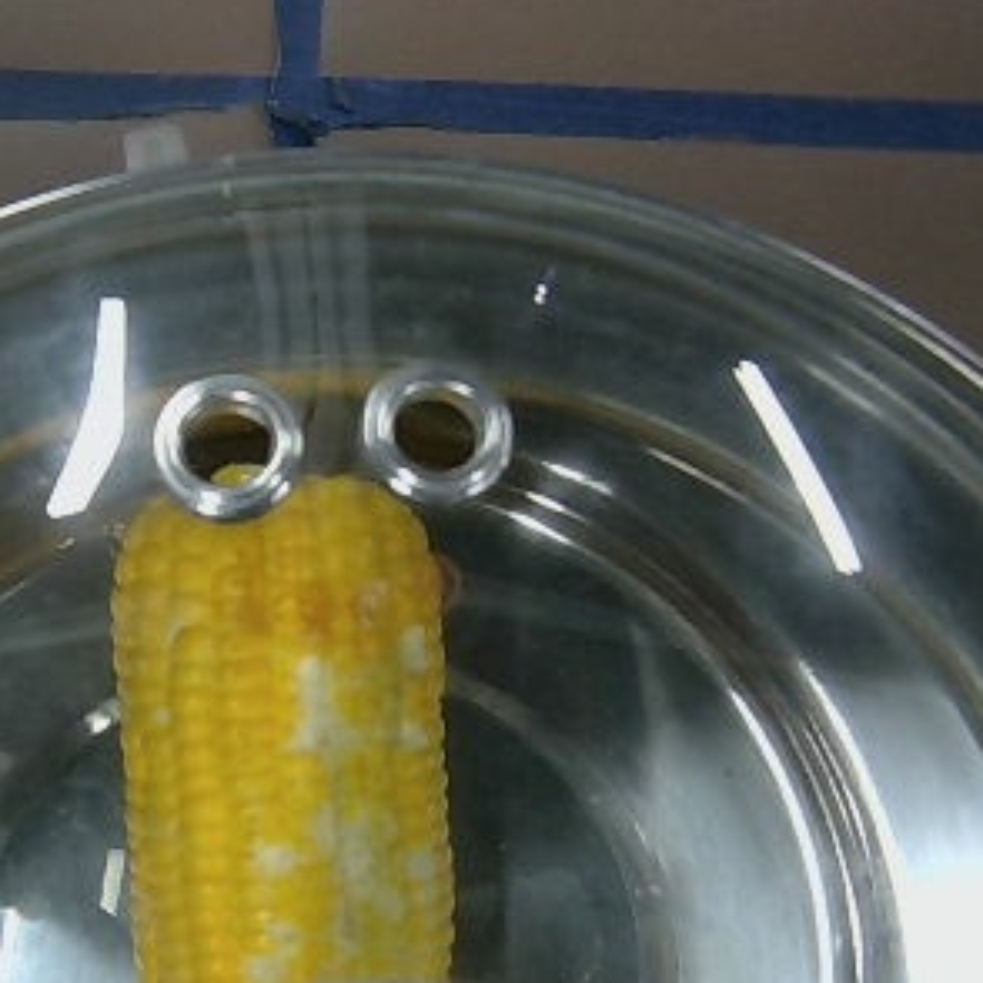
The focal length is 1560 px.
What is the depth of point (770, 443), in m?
0.193
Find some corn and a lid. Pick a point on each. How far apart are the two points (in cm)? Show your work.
Corn: pixel (282, 630), depth ≈ 22.5 cm
Lid: pixel (877, 810), depth ≈ 21.9 cm
Difference across the image ≈ 8.8 cm
Depth difference = 22.5 - 21.9 = 0.6 cm
Straight-line distance = sqrt(difference across the image^2 + depth difference^2) = sqrt(8.8^2 + 0.6^2) = 8.8 cm
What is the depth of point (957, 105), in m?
0.316
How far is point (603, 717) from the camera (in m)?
0.252
